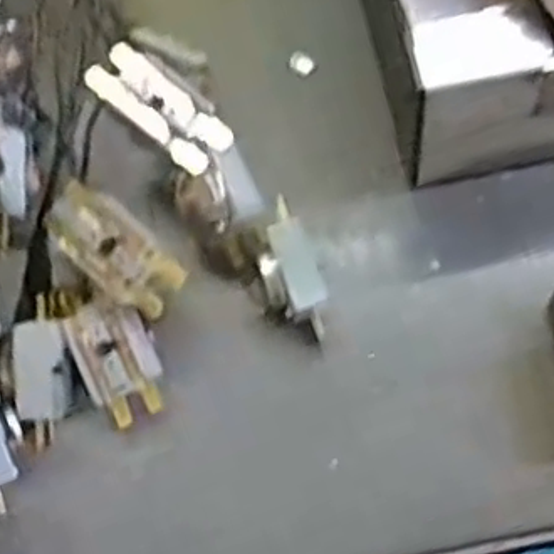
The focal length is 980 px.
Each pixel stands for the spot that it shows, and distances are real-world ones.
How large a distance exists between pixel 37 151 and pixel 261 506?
0.174 metres

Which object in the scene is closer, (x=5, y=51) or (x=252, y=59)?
(x=5, y=51)

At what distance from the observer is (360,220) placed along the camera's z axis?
441 millimetres

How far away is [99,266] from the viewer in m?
0.388

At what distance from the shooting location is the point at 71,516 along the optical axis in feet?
1.318

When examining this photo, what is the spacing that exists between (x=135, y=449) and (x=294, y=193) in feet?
0.461

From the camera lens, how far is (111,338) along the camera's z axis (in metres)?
0.395

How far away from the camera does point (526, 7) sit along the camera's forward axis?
1.200 ft

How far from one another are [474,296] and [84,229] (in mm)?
163

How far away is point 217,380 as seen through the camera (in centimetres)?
41.9

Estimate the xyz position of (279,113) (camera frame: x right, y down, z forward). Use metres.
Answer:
(0.002, -0.079, 0.488)

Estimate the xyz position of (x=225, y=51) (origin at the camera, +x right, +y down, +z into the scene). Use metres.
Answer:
(-0.025, -0.112, 0.506)

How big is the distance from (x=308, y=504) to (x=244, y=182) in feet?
0.452

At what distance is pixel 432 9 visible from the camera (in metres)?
0.379

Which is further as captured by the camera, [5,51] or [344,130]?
[344,130]

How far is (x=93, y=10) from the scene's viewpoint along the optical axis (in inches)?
17.06

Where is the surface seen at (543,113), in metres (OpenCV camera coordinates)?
(0.103, -0.063, 0.384)

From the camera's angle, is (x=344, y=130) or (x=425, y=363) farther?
(x=344, y=130)

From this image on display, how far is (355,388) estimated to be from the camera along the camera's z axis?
0.414 meters

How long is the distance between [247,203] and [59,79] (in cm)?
9.4

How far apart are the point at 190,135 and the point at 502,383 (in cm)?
16.3
